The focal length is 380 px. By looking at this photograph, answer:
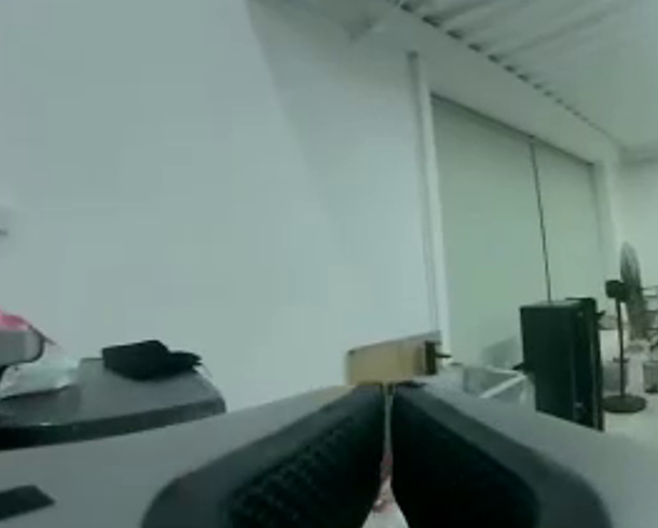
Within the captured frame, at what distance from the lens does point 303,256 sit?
167.8cm

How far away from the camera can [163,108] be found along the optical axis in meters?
1.353

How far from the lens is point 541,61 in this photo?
239.0 centimetres

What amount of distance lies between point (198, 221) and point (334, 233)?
619 millimetres

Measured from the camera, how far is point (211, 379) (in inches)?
56.89

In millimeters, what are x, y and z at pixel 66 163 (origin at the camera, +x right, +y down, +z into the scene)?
(-922, -309, 1180)

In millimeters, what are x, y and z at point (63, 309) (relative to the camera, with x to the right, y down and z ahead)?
(-889, 175, 1186)

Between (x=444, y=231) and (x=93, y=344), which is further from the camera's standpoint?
(x=444, y=231)

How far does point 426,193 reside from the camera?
82.93 inches

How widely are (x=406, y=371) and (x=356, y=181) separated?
39.34 inches

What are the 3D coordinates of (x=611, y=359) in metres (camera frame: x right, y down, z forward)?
(2.854, 1.104, 3.279)

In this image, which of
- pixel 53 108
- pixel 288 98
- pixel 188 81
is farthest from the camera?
pixel 288 98

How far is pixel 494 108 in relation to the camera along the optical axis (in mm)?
2734

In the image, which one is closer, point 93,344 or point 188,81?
point 93,344

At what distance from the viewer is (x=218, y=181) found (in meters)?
1.479

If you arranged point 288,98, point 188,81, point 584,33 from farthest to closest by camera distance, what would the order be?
point 584,33 > point 288,98 > point 188,81

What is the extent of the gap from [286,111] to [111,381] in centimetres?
131.2

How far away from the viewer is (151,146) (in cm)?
133.5

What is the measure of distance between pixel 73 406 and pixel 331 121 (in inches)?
62.04

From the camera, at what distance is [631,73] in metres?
2.347

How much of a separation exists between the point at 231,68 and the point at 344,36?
72.7cm

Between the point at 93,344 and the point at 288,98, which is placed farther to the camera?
the point at 288,98

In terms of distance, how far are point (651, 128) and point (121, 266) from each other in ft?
17.914
